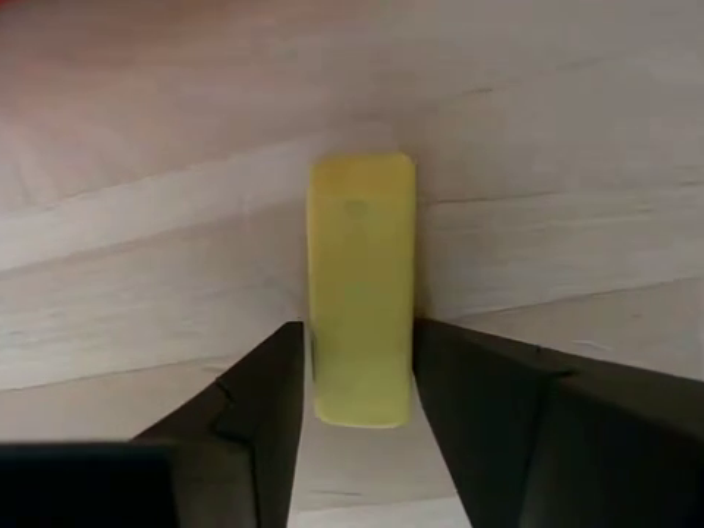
Question: Depth reading at the spot at <657, 329> in inches? A rough figure will do.
Answer: 4

Question: How far is the spot at <78, 87> from me, looking through this camera in inches? A rough figure will do.
Answer: 4

Question: need distance the spot at <382, 387> to the spot at <657, 329>
(Unit: inches) A rough figure will do.
Answer: 2

Question: Along the viewing direction, how far away is the spot at <382, 387> in inches? A rough figure will do.
Answer: 4

Question: Taking depth into account, what's the distance between the spot at <402, 387> and the spot at <78, 87> in inches? A rough figure will do.
Answer: 4

Question: distance camera the spot at <402, 387>
(Unit: inches) A rough figure will do.
Answer: 4

Question: Give me the range from the camera to the spot at <257, 52>. (Unit: inches) A rough figure will do.
Answer: 4

Question: Tell me the distance from the viewpoint to the spot at <247, 402>. (Unit: inches) A rough figure will do.
Answer: 3

